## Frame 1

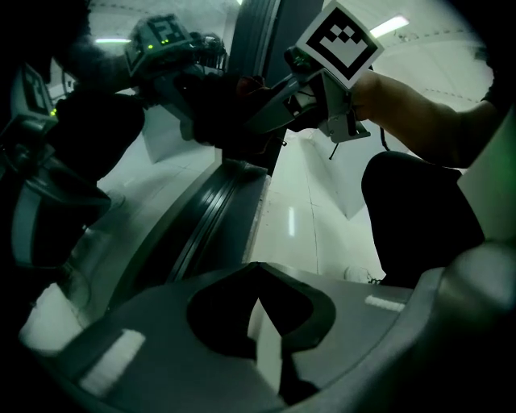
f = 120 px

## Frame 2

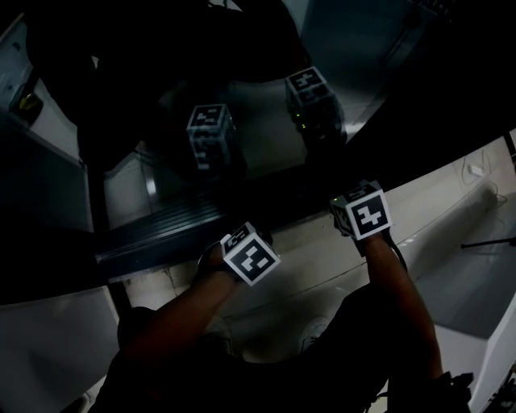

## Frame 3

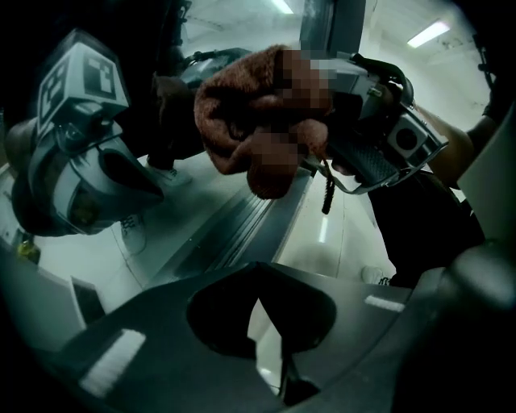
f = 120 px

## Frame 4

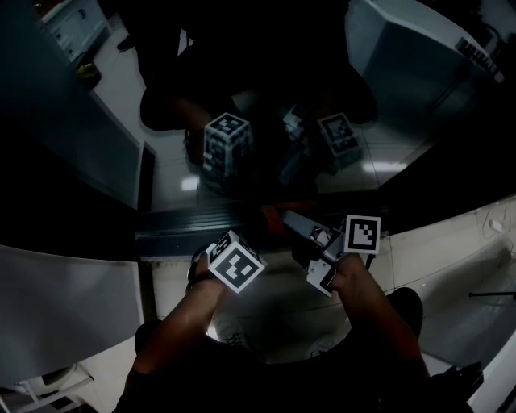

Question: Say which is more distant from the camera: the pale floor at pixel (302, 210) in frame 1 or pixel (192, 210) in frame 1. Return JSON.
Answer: {"result": "pale floor at pixel (302, 210) in frame 1"}

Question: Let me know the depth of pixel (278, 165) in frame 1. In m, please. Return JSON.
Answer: {"result_m": 0.728}

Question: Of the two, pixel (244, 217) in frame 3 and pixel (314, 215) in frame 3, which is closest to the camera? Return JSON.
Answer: {"result": "pixel (244, 217) in frame 3"}

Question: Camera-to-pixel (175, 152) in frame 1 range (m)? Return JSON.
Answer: {"result_m": 0.630}

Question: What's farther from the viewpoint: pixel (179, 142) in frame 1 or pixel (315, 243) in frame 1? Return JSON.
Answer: {"result": "pixel (179, 142) in frame 1"}

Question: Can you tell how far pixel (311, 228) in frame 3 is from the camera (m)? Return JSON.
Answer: {"result_m": 0.480}

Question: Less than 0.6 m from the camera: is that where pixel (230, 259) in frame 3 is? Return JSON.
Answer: {"result": true}

